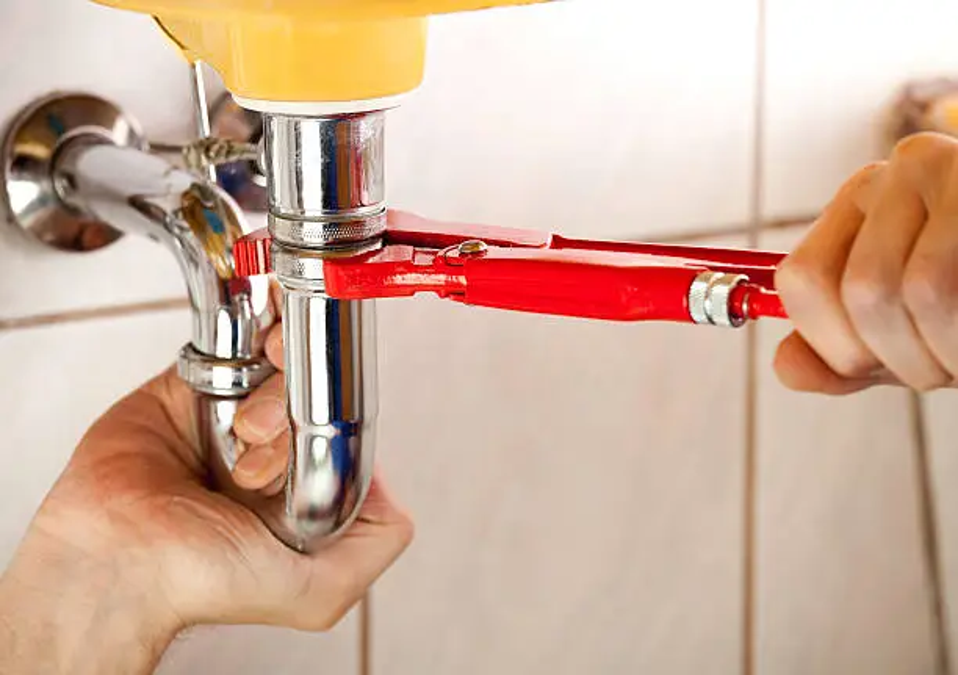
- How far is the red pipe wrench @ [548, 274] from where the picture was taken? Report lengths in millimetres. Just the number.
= 810
